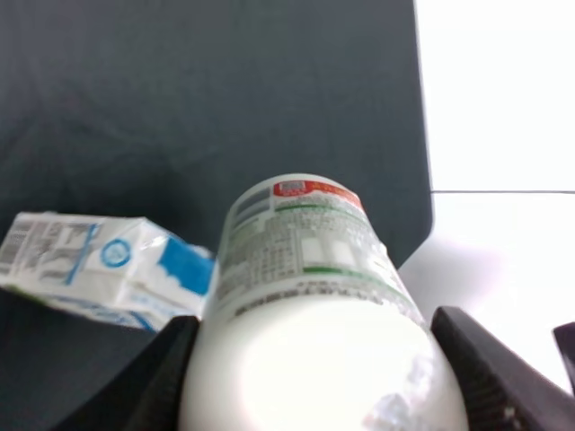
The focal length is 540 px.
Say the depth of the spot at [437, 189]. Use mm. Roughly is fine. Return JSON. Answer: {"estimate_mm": 628}
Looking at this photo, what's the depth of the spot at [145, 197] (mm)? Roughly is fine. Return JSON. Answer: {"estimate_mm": 361}
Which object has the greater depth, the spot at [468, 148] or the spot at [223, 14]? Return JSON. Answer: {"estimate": "spot at [468, 148]"}
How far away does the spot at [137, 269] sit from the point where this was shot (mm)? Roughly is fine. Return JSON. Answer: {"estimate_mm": 248}
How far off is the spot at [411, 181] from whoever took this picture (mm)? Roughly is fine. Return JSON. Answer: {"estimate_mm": 594}
